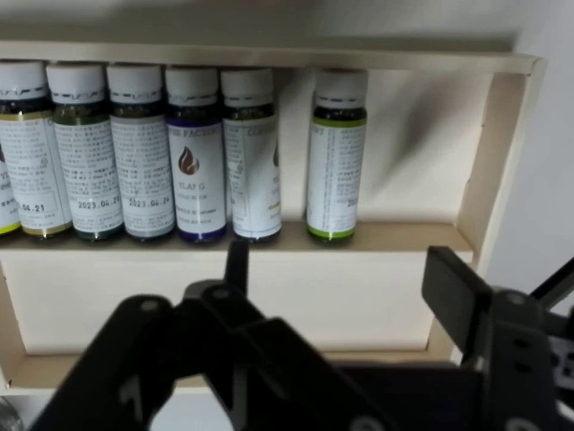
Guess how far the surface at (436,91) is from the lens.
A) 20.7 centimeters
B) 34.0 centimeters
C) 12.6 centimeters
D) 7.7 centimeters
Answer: A) 20.7 centimeters
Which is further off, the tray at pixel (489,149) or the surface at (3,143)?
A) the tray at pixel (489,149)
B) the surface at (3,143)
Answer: A) the tray at pixel (489,149)
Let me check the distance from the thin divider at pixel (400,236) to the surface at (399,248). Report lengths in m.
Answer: 0.009 meters
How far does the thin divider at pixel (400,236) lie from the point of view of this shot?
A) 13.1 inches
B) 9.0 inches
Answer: B) 9.0 inches
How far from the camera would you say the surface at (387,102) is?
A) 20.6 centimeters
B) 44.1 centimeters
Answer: A) 20.6 centimeters
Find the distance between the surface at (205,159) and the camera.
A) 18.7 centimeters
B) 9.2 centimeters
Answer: A) 18.7 centimeters
